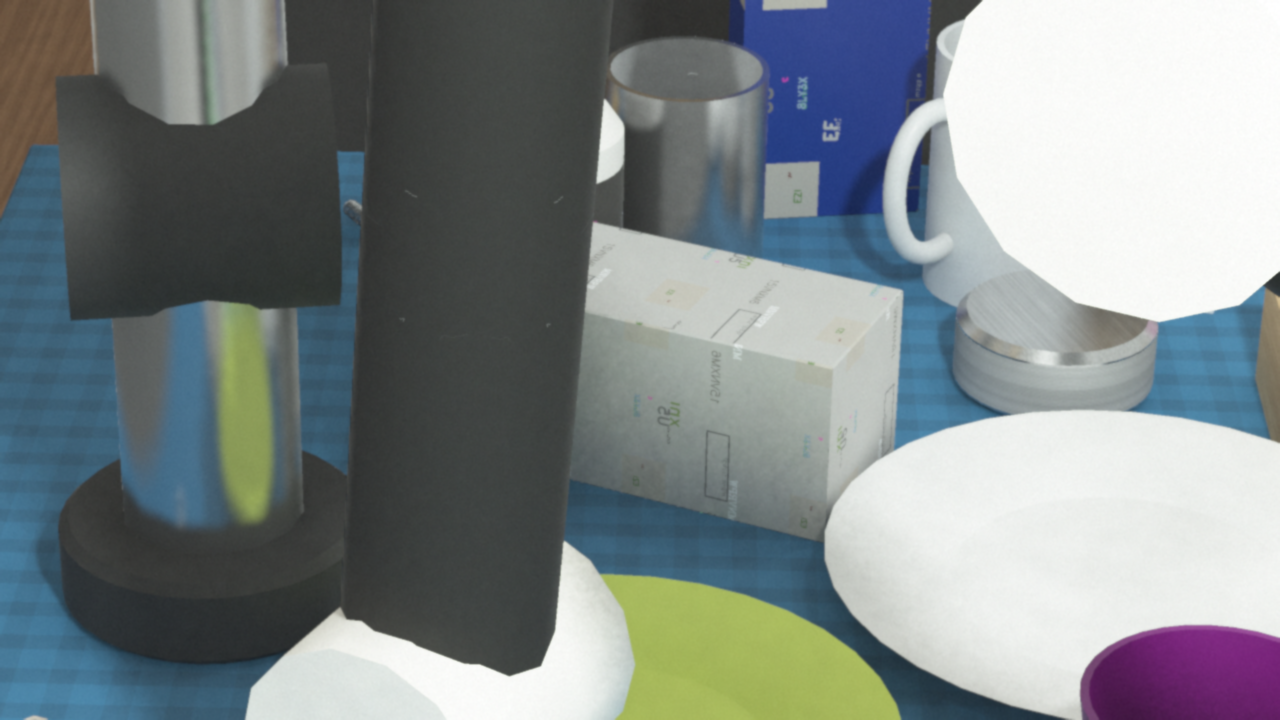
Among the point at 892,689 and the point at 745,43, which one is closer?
the point at 892,689

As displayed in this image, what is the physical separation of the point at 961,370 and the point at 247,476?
343 mm

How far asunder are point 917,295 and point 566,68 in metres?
0.674

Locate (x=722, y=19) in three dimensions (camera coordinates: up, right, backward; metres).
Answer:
(0.188, 0.045, -1.915)

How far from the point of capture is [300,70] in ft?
4.067

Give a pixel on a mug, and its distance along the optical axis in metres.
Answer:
[693, 140], 1.490 metres

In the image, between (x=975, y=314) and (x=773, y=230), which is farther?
(x=773, y=230)

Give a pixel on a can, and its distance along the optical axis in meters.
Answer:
(1049, 350), 1.437 meters

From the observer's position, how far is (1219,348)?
151.6 centimetres

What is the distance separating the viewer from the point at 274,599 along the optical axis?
1.272 metres

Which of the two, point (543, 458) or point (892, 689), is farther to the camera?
point (892, 689)

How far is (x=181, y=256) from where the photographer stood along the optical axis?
1.214 metres

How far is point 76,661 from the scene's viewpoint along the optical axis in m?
1.282

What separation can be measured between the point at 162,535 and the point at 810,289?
0.920 ft

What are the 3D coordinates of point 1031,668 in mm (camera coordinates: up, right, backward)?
(-113, 143, -1273)

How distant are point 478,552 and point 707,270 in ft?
1.467

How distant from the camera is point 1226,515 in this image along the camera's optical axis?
4.526 ft

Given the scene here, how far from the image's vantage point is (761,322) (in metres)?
1.359

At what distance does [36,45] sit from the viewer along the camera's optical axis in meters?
3.573
